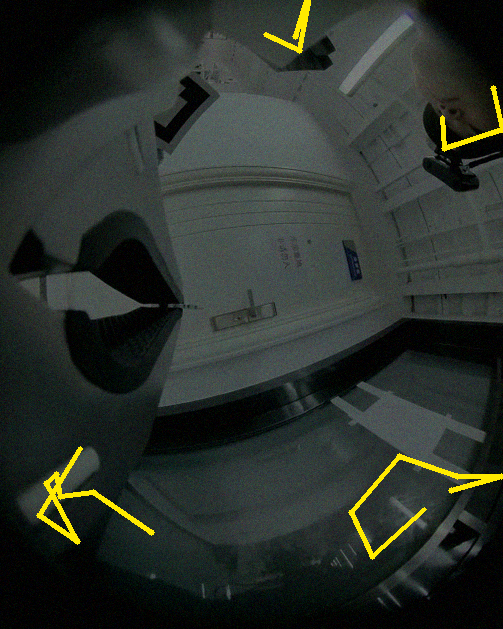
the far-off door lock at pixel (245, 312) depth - 73 centimeters
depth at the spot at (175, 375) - 64 centimeters
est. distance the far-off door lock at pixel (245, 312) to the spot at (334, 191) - 113 centimeters
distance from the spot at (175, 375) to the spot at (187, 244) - 66 centimeters
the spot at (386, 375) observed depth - 63 centimeters
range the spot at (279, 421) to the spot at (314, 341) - 46 centimeters
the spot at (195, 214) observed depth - 68 centimeters
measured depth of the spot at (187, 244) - 68 centimeters
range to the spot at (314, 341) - 80 centimeters
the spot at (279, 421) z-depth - 58 centimeters
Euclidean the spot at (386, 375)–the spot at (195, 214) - 137 centimeters
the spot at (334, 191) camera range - 85 centimeters
